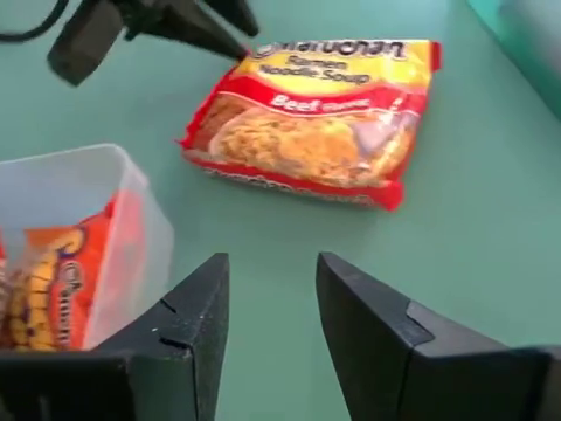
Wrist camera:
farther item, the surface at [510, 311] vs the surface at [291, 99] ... the surface at [291, 99]
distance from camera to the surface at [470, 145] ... 219 mm
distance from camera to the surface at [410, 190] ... 214 mm
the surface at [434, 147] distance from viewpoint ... 223 mm
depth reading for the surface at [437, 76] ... 247 mm
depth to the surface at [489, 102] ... 230 mm
